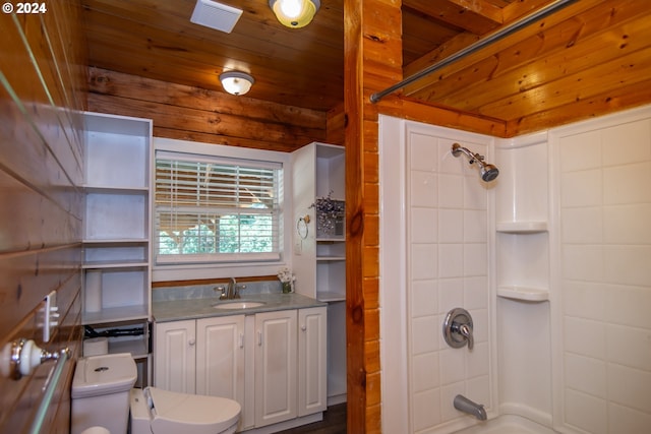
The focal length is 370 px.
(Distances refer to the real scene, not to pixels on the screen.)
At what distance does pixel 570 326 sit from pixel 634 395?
31cm

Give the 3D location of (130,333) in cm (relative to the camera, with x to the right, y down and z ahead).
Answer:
(-129, 78, 245)

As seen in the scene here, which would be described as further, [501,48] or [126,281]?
[126,281]

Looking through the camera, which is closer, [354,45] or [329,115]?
[354,45]

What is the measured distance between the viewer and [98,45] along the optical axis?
237cm

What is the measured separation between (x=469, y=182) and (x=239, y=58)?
1.82 m

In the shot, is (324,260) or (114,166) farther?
(324,260)

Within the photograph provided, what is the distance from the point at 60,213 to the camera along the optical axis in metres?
1.07

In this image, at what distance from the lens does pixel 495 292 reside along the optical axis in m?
1.80

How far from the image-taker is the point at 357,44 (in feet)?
4.82

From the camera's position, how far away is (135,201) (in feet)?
8.59

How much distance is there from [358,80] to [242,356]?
6.09 ft

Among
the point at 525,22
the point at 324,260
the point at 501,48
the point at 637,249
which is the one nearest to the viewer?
the point at 525,22

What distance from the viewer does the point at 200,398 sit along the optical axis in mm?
1972

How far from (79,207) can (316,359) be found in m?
1.78

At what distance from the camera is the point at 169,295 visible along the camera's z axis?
108 inches

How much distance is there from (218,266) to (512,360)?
2.11m

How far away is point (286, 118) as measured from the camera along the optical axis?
337 cm

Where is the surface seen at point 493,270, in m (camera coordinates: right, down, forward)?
(0.82, 0.26, 1.80)

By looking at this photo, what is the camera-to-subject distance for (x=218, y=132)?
10.0ft

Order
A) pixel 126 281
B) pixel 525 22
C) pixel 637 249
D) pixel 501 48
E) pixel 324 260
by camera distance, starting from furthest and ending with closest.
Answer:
pixel 324 260, pixel 126 281, pixel 501 48, pixel 637 249, pixel 525 22

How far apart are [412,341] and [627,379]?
83 centimetres

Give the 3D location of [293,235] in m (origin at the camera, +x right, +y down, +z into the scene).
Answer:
(-0.28, 0.16, 3.18)
